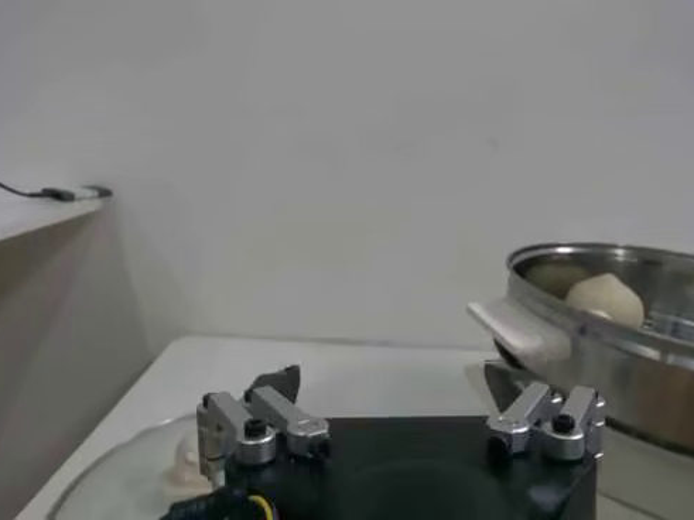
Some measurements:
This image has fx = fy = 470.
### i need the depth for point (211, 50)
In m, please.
0.623

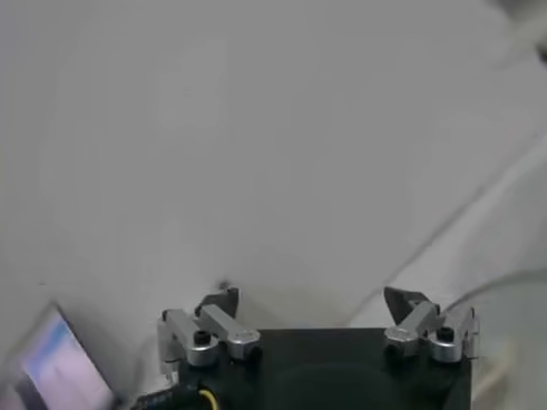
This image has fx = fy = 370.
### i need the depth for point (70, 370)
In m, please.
0.694

